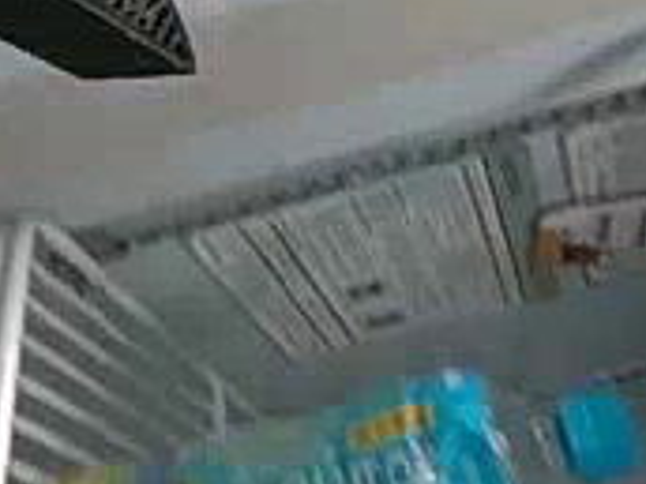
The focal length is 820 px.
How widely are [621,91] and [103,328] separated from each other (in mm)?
251

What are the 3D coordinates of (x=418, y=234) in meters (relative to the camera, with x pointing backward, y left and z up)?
(-0.402, -0.048, 0.004)

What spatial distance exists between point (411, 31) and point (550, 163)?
0.328ft

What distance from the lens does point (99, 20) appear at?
15.6 cm

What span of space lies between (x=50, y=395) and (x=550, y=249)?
24.1 cm

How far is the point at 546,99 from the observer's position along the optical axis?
1.090ft

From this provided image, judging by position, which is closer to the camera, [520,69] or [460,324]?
[520,69]

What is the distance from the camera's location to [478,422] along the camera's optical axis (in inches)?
10.14

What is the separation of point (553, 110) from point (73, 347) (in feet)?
0.735

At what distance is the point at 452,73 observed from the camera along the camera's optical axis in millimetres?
319

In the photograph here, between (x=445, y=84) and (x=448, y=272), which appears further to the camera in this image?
(x=448, y=272)

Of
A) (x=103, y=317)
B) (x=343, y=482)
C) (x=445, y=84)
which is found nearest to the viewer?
(x=343, y=482)

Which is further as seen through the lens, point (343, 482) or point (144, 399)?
point (144, 399)

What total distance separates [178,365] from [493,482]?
234mm

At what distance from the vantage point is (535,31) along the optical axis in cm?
30.5

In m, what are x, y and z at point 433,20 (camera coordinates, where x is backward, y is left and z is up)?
(-0.301, -0.041, 0.080)

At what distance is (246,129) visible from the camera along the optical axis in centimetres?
33.9

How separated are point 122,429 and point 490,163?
0.665 feet

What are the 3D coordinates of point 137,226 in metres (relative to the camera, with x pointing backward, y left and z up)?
(-0.382, 0.078, 0.006)

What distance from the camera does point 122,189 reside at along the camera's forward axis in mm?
363

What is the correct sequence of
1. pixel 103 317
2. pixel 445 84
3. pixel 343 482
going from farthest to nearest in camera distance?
pixel 103 317 > pixel 445 84 > pixel 343 482

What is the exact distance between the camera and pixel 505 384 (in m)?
0.548

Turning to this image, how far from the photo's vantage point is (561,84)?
0.326 metres
